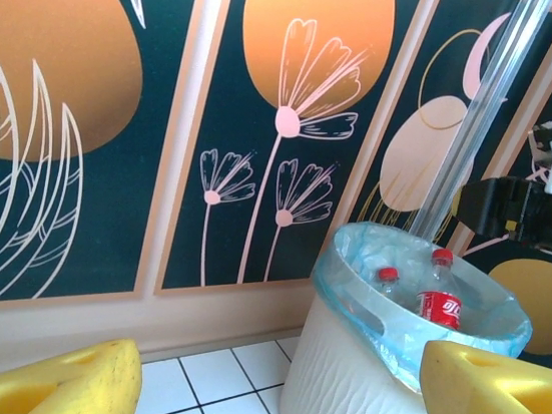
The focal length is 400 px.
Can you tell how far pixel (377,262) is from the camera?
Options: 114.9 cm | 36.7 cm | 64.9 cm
64.9 cm
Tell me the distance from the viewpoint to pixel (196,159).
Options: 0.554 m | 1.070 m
0.554 m
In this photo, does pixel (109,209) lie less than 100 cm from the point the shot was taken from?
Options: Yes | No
Yes
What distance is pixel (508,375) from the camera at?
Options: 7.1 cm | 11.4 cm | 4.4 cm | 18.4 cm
7.1 cm
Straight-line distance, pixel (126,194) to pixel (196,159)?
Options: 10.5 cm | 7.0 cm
10.5 cm
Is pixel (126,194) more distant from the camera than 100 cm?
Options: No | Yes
No
